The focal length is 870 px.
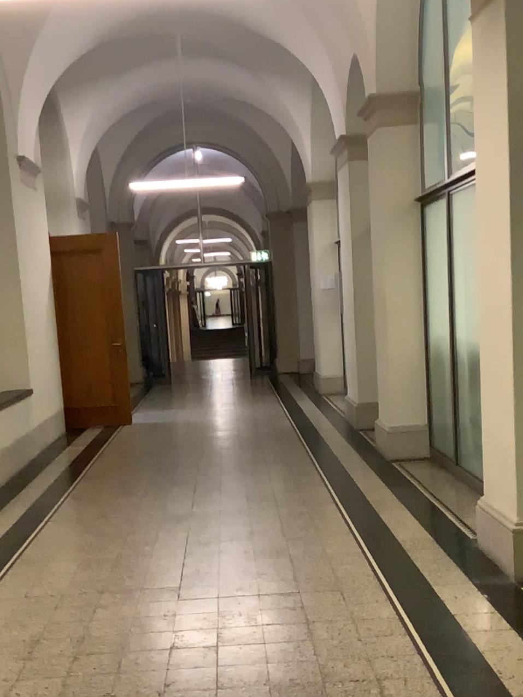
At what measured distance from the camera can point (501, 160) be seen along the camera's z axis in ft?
13.9

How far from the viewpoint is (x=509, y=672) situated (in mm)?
3195

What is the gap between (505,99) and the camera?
4.20 metres

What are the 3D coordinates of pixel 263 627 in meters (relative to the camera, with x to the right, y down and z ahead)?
(0.01, 1.23, 3.77)

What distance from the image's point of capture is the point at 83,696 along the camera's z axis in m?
3.15

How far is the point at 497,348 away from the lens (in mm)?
4393

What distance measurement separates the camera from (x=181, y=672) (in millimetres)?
3332

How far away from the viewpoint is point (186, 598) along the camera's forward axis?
4177mm

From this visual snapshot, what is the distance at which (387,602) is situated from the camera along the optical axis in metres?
3.99

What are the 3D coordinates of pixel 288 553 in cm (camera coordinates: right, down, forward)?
(15, 115, 482)

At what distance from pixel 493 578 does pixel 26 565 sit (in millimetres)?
2536

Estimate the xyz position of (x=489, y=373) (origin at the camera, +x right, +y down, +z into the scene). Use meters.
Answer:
(1.16, 0.13, 4.50)

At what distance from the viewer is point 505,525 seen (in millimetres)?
4265
